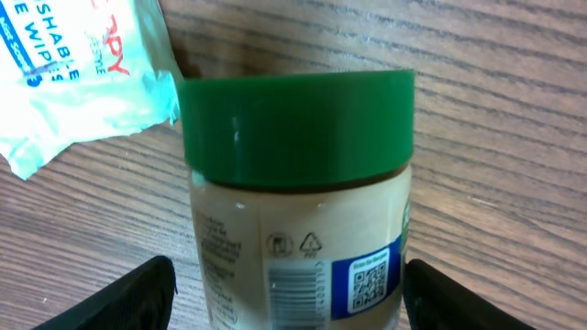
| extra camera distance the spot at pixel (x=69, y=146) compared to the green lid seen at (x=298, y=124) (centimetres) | 6.4 |
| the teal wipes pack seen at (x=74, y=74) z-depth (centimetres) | 9.3 |
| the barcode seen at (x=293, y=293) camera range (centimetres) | 6.9 |
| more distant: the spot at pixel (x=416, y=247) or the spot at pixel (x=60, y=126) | spot at pixel (x=416, y=247) |
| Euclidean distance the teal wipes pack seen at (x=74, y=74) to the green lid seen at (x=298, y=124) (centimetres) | 7.9 |
